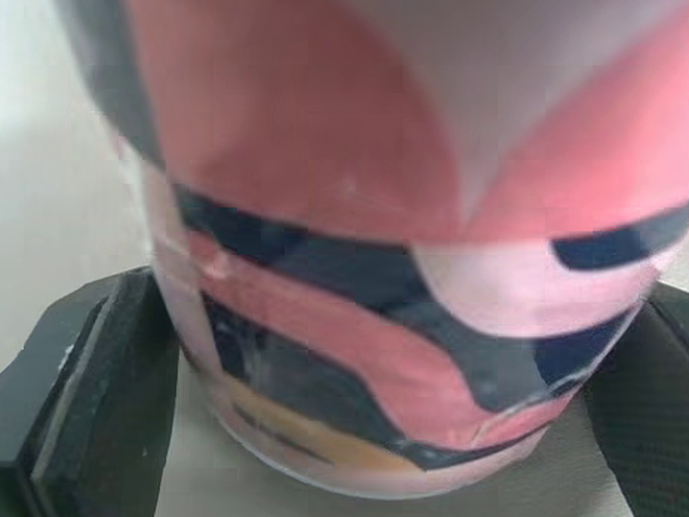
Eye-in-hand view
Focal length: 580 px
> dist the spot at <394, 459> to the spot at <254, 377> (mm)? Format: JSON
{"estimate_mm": 19}
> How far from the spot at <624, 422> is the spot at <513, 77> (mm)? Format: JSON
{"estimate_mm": 57}
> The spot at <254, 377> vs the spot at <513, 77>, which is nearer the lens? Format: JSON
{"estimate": "spot at <513, 77>"}
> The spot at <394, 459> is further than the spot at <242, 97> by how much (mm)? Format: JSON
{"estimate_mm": 24}
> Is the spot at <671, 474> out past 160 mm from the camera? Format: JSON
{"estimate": false}
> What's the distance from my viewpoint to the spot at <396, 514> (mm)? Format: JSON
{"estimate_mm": 84}
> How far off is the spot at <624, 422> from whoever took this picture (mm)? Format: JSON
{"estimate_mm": 78}
